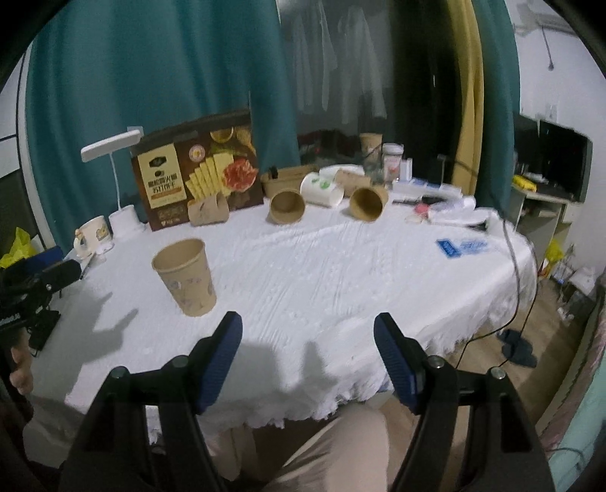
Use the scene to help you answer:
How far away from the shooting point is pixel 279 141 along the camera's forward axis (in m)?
0.608

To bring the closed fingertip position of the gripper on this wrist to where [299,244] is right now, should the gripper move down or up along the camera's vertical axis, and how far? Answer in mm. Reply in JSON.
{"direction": "up", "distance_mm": 53}

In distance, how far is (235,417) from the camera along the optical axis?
190mm

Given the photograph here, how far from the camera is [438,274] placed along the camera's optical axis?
291 millimetres

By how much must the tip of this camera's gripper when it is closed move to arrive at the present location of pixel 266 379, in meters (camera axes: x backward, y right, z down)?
(-0.069, -0.040, 0.084)

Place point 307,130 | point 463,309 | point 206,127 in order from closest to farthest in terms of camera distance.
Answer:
point 463,309
point 206,127
point 307,130

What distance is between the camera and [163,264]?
25.7 cm

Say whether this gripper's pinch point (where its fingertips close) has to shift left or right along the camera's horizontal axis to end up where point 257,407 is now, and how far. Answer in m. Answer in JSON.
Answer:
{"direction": "left", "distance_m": 0.050}

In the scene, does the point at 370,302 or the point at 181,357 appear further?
the point at 370,302

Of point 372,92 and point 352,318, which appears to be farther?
point 372,92

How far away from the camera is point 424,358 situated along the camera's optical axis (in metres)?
0.073

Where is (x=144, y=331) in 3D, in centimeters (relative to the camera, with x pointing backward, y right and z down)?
(-24.7, -22.2, 10.6)

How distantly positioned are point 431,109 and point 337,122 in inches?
19.91

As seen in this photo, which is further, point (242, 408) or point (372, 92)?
point (372, 92)

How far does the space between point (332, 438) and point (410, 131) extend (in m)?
1.307

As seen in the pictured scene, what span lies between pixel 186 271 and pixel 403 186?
1.763 ft

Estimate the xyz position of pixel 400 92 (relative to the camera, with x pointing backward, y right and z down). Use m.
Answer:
(-0.966, 0.512, -0.885)

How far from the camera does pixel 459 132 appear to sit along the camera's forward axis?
719 millimetres

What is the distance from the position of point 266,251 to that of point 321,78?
1046 millimetres

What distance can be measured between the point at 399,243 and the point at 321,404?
27.6cm

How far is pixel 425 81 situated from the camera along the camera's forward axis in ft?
2.561

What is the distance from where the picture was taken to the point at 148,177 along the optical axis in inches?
18.34

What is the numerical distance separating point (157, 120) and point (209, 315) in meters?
0.587

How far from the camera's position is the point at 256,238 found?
43.5 cm

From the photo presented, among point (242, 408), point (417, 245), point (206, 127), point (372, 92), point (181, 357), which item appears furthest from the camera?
point (372, 92)

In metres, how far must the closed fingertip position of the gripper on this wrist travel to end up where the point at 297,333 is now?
0.125

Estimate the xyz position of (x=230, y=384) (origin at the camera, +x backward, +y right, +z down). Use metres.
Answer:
(-0.193, -0.075, 0.128)
